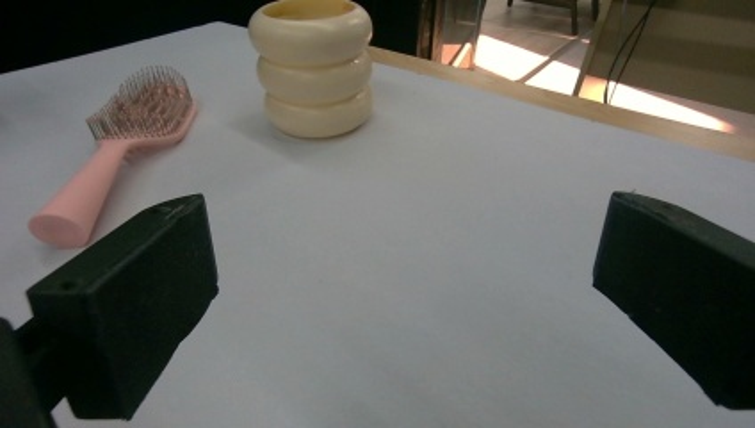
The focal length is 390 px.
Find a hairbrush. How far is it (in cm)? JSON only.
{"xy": [116, 150], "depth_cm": 29.9}
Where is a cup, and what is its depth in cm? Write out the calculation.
Pixel: (310, 66)
Edge pixels: (257, 69), (371, 69)
Span in pixels = 371 - 257 = 114 px
True span ≈ 9.7 cm
Distance from the camera = focal length × true span / span in pixels = 390 × 9.7 / 114 = 33.2 cm
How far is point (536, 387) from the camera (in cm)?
17.9
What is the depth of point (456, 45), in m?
1.968
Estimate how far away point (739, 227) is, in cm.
25.8
